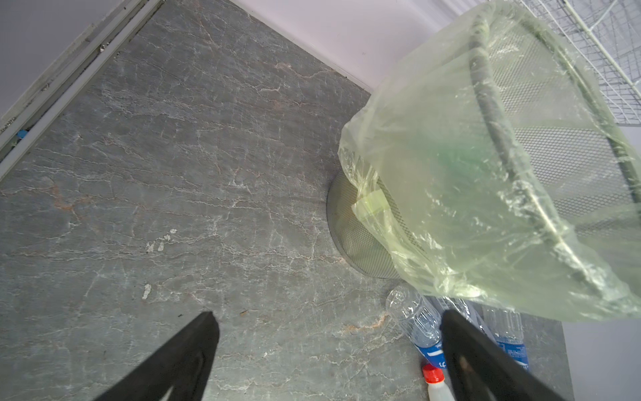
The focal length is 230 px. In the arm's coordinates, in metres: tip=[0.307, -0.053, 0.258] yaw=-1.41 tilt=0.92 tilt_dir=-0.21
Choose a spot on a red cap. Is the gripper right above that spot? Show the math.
Red cap: at (432, 373)
Where the gripper would land: (241, 303)
Gap right in the image ~ 0.312 m
Gap up in the image ~ -0.106 m
Image right, in the arm's axes = (cos(yaw), sin(yaw)) = (cos(-1.41), sin(-1.41)) = (0.160, -0.987)
Image up, in the arm's axes = (-sin(yaw), cos(yaw)) = (0.987, 0.160)
Move = gap right * image right + gap up * image up = 0.312 * (0.160, -0.987) + (-0.106) * (0.987, 0.160) = (-0.055, -0.325) m
New position = tip + move = (0.307, -0.053) + (-0.055, -0.325) = (0.252, -0.378) m
Distance to move = sqrt((-0.055)**2 + (-0.325)**2) = 0.330 m
Lined up (within 0.02 m)? 0.330 >= 0.02, so no
